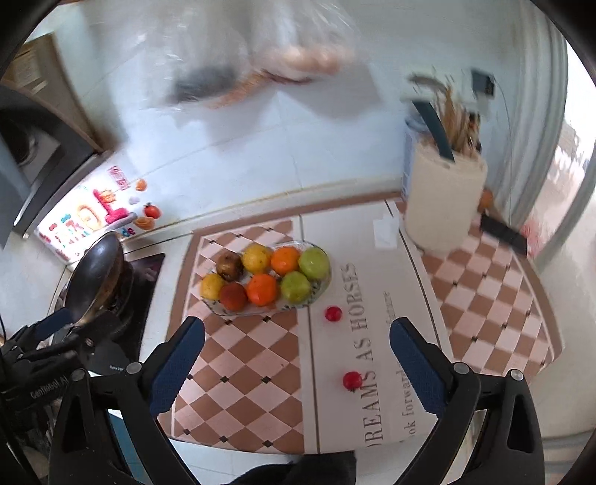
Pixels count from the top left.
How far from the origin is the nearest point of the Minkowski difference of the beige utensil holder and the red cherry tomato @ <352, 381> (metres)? 0.28 m
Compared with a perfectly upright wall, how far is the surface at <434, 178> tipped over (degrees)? 1 deg
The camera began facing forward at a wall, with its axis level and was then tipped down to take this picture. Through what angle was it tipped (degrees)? 48 deg
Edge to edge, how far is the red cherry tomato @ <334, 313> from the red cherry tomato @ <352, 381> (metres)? 0.10 m
